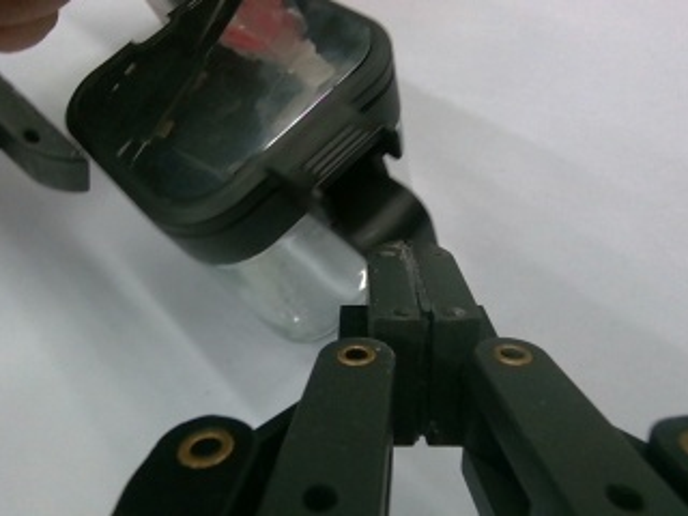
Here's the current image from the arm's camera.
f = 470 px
Q: In terms of depth, which comes first from the camera: the spot at (130,121) or the spot at (259,411)?
A: the spot at (130,121)
Q: Report the point-to-point distance between the spot at (130,121) and the spot at (585,216).
A: about 15.0 centimeters
Q: What depth would a depth sensor at the camera report for the spot at (532,224)?
A: about 16.8 centimeters
Q: Is the camera closer to the spot at (405,269) than to the spot at (474,463)? (Y/N)
A: N
Q: What depth would a depth sensor at the camera report for the spot at (603,190)?
A: about 16.6 centimeters
Q: Depth estimate for the spot at (585,216), please.
A: about 16.3 centimeters
